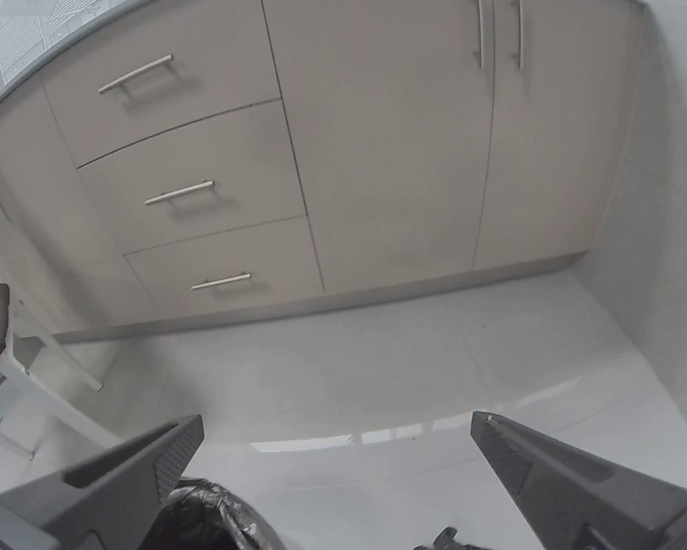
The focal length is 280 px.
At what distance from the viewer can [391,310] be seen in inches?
31.00

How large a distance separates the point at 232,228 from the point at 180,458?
54.2cm

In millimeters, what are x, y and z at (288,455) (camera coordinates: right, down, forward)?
(-109, 366, 510)

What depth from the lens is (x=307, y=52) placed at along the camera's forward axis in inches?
14.65

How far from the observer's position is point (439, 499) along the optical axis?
0.414m

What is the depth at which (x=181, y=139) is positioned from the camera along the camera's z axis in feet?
1.408

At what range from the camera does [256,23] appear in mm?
332

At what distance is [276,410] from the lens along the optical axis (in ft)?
1.936

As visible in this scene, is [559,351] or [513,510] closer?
[513,510]

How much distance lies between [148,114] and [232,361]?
606 millimetres

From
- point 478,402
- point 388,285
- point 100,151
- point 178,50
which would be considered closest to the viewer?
point 178,50

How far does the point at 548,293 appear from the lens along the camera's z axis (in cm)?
74.9

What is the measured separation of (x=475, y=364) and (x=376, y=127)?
553 millimetres

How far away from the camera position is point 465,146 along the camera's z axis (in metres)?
0.492

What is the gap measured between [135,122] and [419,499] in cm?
84.6

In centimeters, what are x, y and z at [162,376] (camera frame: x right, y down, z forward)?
(-50.7, 28.8, 68.4)

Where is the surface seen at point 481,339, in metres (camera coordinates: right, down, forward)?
(0.351, 0.162, 0.670)

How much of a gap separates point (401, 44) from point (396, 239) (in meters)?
0.379

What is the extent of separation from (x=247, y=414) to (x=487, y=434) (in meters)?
0.630

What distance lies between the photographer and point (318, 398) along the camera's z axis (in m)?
0.606

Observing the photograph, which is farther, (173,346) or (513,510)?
(173,346)

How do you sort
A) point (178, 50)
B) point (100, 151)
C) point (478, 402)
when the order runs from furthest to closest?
point (478, 402) → point (100, 151) → point (178, 50)

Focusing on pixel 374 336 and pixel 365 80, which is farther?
pixel 374 336
